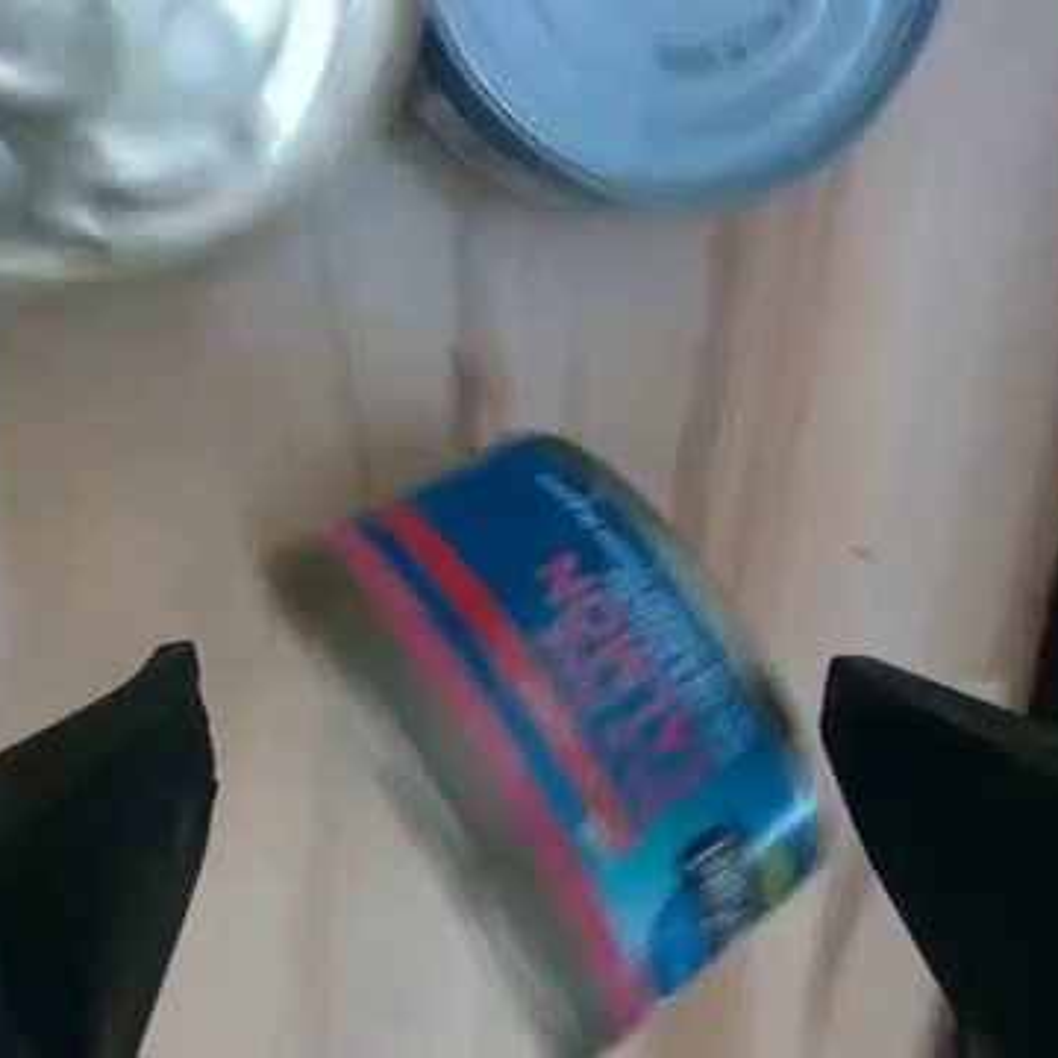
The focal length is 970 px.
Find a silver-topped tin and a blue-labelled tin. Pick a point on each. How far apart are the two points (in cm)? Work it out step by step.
Silver-topped tin: pixel (13, 142), depth ≈ 10.5 cm
Blue-labelled tin: pixel (509, 606), depth ≈ 11.4 cm
Difference in the image plane ≈ 7.5 cm
Depth difference = 11.4 − 10.5 = 0.9 cm
Straight-line distance = √(difference in the image plane² + depth difference²) = √(7.5² + 0.9²) = 7.6 cm
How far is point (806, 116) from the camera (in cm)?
14.0
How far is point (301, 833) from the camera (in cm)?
18.7
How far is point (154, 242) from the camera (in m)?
0.111
